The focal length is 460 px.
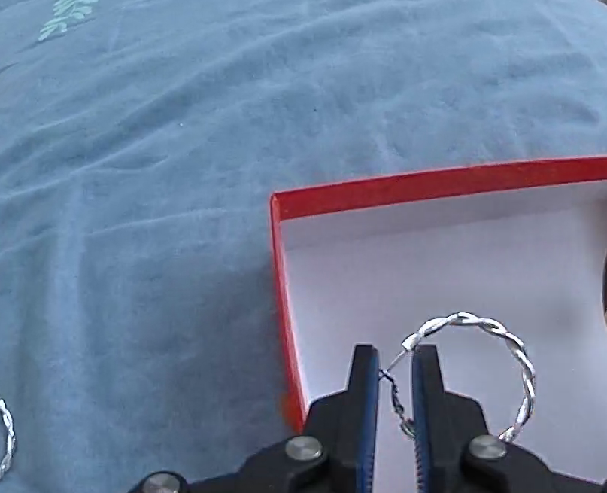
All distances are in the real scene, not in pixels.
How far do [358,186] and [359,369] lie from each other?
0.245ft

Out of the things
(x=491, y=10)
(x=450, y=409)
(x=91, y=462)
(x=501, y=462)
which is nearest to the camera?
(x=501, y=462)

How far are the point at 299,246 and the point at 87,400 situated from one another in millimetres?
104

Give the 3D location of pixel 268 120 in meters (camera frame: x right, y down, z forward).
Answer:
(-0.020, -0.064, 0.231)

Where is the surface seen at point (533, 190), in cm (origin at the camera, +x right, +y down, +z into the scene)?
(9.5, -2.4, 17.3)

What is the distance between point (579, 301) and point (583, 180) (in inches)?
2.10

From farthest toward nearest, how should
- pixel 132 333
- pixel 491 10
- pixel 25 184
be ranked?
pixel 491 10 > pixel 25 184 > pixel 132 333

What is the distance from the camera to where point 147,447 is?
0.478ft

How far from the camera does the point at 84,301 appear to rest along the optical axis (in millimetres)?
174

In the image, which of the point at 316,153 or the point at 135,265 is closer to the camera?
the point at 135,265

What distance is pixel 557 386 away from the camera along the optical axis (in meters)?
0.155

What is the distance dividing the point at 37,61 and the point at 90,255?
19.0 cm

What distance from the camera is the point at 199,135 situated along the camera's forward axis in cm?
22.6

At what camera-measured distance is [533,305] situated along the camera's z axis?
0.561 ft

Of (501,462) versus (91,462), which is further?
(91,462)

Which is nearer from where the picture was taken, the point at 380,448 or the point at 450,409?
the point at 450,409

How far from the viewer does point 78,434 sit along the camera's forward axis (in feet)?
0.474

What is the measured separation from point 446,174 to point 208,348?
10.8 centimetres

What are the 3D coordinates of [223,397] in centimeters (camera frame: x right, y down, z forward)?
(-3.0, 5.3, 15.7)

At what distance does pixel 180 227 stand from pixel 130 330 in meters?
0.050

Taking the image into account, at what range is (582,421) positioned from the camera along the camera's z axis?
5.77 inches

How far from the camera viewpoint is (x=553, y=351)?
161 mm

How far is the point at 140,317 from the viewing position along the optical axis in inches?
6.80
